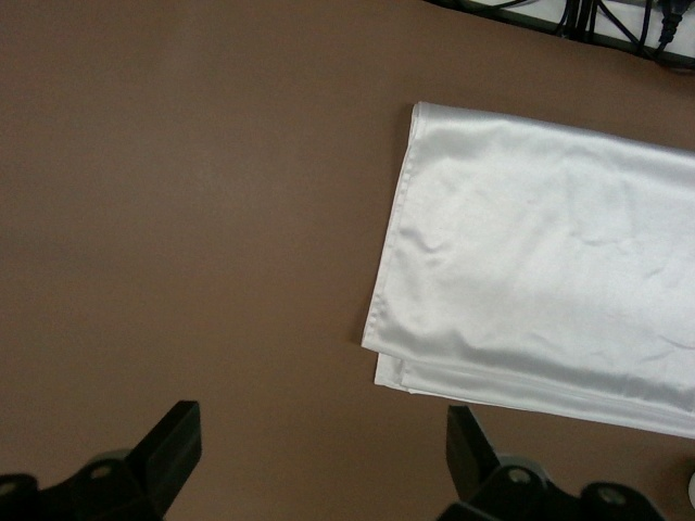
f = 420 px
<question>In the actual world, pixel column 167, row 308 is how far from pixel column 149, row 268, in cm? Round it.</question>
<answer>6 cm</answer>
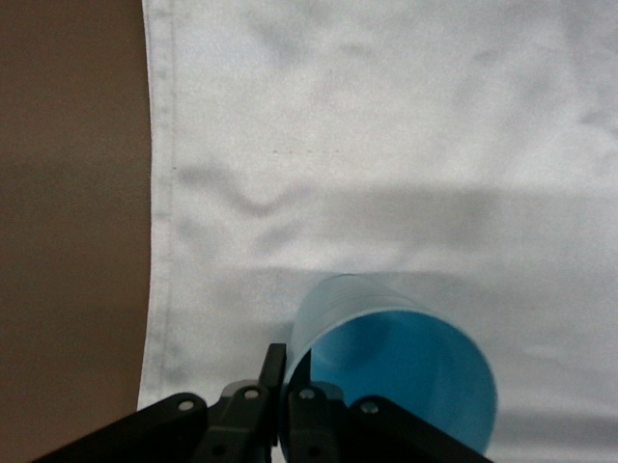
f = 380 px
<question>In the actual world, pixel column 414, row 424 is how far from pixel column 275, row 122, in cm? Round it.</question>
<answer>15 cm</answer>
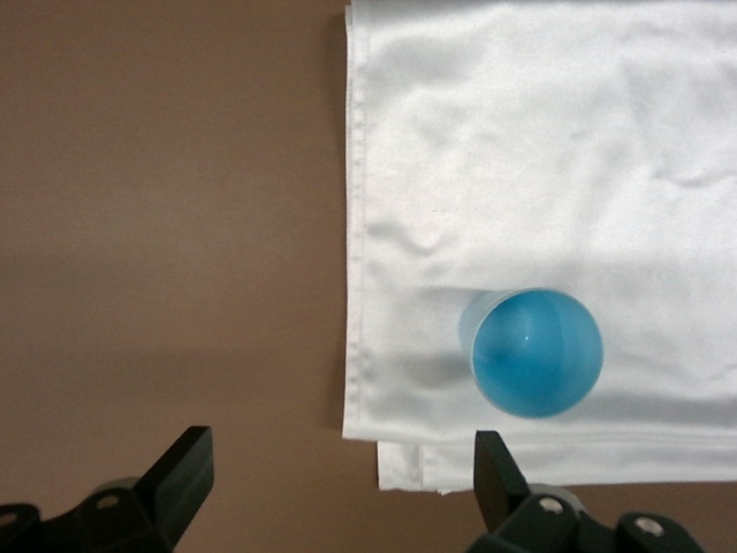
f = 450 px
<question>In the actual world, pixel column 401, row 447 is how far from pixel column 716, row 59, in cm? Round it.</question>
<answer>37 cm</answer>
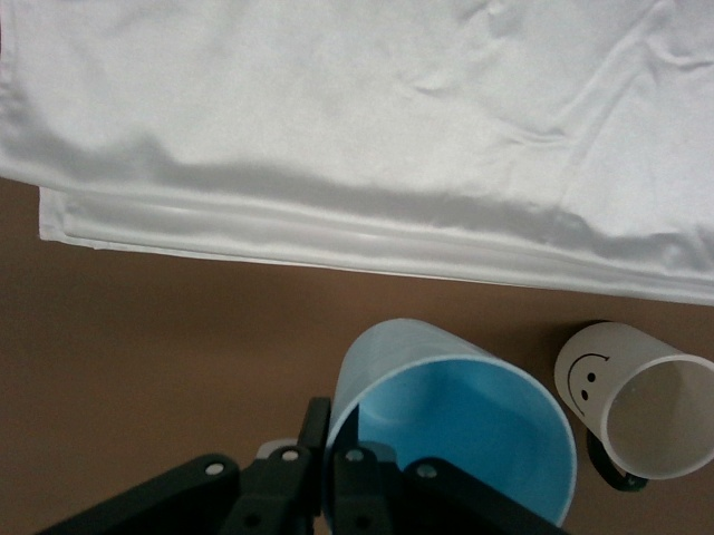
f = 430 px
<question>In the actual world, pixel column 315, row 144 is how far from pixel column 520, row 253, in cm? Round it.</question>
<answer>18 cm</answer>
